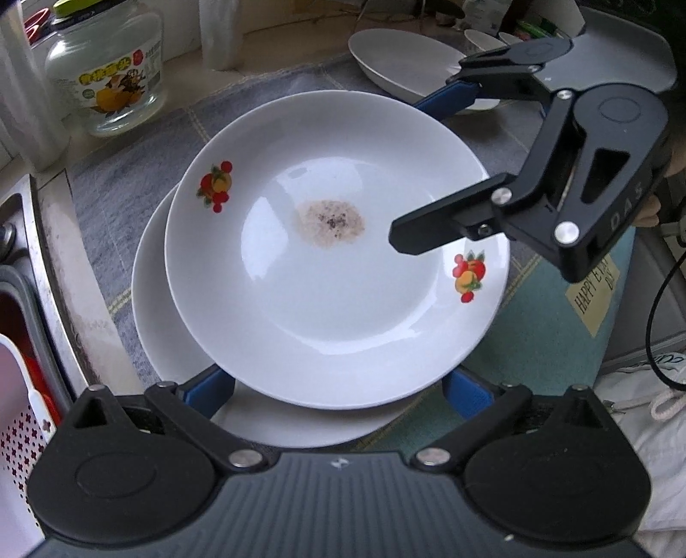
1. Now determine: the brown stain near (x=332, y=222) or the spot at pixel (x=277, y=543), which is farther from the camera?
That's the brown stain near (x=332, y=222).
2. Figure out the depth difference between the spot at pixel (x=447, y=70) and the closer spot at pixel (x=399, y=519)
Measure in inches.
Around 11.2 inches, I think.
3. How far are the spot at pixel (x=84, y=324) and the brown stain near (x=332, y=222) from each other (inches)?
I'd say 7.0 inches.
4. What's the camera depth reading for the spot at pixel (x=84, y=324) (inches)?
Approximately 6.2 inches.
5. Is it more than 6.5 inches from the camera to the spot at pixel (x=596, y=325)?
Yes.
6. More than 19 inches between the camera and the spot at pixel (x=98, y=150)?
No.
